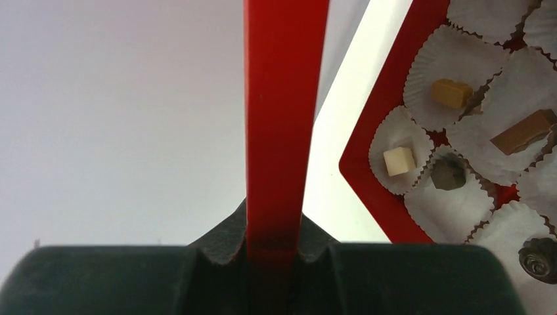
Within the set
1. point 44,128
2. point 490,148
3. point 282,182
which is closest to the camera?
point 282,182

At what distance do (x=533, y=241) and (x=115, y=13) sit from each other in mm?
414

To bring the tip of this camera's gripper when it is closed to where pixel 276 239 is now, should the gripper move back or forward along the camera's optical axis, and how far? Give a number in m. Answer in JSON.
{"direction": "back", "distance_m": 0.077}

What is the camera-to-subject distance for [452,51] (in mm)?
240

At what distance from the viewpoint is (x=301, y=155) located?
0.060 meters

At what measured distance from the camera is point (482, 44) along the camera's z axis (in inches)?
8.56

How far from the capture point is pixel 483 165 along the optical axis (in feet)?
0.727

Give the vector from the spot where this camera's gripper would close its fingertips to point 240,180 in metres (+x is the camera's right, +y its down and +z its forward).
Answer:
(-0.066, 0.027, 0.393)

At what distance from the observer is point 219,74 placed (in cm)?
37.3

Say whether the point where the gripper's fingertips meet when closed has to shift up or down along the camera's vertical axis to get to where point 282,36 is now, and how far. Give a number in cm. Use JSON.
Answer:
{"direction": "up", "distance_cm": 3.8}

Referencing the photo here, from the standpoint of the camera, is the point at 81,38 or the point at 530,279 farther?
the point at 81,38

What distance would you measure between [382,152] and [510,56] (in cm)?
14.2

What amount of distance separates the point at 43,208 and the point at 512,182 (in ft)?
1.925

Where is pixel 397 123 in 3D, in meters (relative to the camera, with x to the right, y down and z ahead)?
(0.126, -0.036, 0.296)

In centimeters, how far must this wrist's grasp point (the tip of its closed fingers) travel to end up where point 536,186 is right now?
18.3

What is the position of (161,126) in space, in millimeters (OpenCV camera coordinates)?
(-163, -44, 402)

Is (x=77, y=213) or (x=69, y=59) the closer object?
(x=69, y=59)

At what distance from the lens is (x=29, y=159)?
0.373 m

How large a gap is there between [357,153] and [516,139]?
142 mm

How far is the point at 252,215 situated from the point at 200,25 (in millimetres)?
313

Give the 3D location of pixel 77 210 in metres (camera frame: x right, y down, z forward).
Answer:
(-0.328, 0.089, 0.465)

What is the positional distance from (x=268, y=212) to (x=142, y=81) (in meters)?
0.340

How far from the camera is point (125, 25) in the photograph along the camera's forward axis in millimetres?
299

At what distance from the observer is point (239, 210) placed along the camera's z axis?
0.349ft

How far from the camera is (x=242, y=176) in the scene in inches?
21.02

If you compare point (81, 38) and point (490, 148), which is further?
point (81, 38)

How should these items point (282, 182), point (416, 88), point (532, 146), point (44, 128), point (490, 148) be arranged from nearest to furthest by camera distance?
point (282, 182) → point (532, 146) → point (490, 148) → point (416, 88) → point (44, 128)
